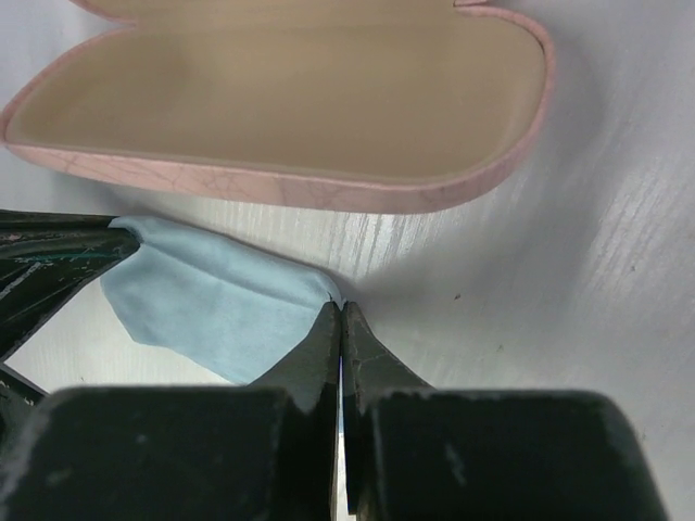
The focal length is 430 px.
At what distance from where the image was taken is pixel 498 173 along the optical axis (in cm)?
7.4

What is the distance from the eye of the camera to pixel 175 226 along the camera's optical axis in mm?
173

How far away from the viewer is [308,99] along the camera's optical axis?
0.112 meters

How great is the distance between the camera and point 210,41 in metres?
0.134

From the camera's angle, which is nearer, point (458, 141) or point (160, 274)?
point (458, 141)

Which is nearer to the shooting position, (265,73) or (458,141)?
(458,141)

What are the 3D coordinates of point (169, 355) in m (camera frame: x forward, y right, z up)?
(0.204, -0.086, -0.045)

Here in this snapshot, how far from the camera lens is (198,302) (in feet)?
0.591

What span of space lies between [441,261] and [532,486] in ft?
0.340

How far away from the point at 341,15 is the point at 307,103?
0.027 m

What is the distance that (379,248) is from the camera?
0.139 meters

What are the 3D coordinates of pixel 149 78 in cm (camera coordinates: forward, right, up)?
(14.0, -6.6, 6.1)

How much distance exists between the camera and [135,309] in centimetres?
19.4

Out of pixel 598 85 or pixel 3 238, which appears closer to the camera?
pixel 598 85

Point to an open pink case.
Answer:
[283, 76]

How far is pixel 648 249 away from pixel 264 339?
131 mm

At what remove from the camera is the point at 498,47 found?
94 mm

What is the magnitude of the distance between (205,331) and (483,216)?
12.6 centimetres
